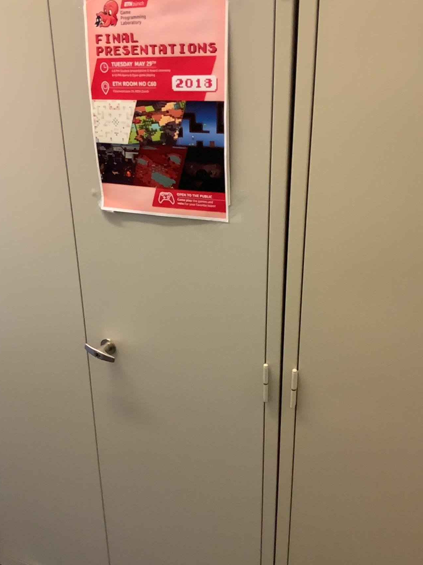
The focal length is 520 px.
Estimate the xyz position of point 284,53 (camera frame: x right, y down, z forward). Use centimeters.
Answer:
(12, -39, 88)

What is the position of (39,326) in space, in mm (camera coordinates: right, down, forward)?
(-447, 114, 1373)

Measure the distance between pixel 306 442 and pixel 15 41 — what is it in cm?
106

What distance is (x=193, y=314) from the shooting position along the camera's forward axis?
1152 mm

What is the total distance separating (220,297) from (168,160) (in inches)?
11.8

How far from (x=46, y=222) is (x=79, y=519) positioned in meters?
0.92

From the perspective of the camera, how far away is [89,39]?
102 cm

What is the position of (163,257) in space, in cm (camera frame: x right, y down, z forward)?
(-10, -5, 113)

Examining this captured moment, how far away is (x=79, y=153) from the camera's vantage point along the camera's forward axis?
1.13 metres

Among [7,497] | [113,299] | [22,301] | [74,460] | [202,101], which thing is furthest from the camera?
[7,497]

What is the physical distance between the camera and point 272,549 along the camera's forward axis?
4.23 ft

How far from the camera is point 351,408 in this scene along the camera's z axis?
107 centimetres

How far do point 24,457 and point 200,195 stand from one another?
104 cm

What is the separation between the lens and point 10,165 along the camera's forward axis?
123cm

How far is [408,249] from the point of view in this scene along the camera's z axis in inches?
35.9

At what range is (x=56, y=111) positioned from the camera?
1.12m

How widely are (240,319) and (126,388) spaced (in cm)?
39

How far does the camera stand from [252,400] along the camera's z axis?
3.84 feet

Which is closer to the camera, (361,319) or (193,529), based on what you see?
(361,319)

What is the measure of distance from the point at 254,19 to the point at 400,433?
819 mm

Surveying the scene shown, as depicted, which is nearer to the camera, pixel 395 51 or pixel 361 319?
pixel 395 51

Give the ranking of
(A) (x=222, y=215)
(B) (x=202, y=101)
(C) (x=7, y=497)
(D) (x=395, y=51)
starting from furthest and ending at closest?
(C) (x=7, y=497) > (A) (x=222, y=215) > (B) (x=202, y=101) > (D) (x=395, y=51)
